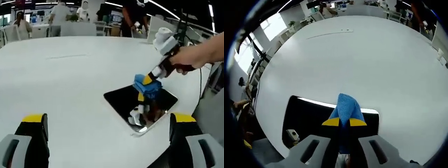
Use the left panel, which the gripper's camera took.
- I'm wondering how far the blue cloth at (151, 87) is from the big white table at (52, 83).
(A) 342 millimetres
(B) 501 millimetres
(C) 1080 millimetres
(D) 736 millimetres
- A
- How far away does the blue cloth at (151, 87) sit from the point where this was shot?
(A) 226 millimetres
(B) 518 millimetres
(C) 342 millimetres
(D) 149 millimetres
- C
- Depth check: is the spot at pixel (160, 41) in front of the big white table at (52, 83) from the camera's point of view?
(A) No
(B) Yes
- B
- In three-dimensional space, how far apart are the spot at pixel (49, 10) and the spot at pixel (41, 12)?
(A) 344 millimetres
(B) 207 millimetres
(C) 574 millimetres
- C
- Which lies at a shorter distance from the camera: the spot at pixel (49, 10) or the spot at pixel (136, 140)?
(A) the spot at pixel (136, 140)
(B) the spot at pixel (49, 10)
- A
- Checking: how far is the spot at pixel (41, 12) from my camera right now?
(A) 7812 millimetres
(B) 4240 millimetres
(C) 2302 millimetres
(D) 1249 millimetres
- B
